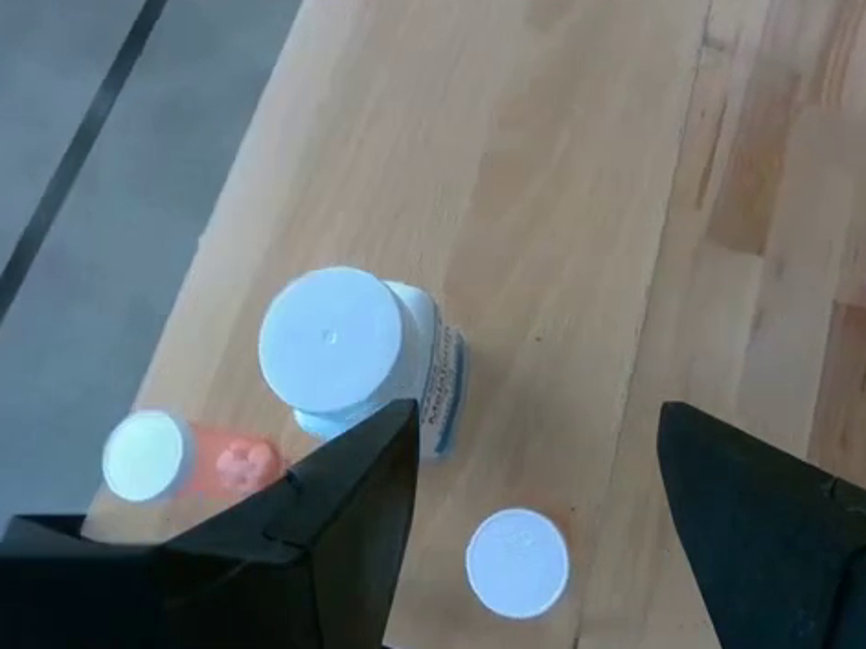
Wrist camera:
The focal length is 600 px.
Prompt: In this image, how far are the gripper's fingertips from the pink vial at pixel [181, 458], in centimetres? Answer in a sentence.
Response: Right now, the pink vial at pixel [181, 458] is 12.0 cm from the gripper tips.

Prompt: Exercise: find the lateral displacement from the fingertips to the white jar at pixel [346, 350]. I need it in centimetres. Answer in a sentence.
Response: The lateral offset of the white jar at pixel [346, 350] from the gripper fingertips is 4.8 cm left.

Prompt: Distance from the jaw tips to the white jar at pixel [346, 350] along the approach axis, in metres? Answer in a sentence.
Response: Along the tool axis, the white jar at pixel [346, 350] sits beyond the tool tip by 0.042 m.

